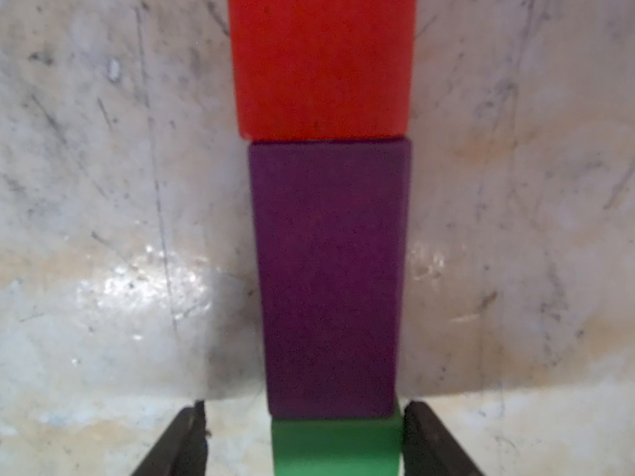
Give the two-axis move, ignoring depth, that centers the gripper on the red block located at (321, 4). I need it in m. Go 0.00 metres to the right and 0.09 metres up.
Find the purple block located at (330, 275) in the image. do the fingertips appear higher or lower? The fingertips are lower in the image.
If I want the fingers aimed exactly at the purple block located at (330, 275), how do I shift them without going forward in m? Correction is 0.01 metres to the right and 0.04 metres up.
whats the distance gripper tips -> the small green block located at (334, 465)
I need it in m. 0.01 metres from the fingertips.
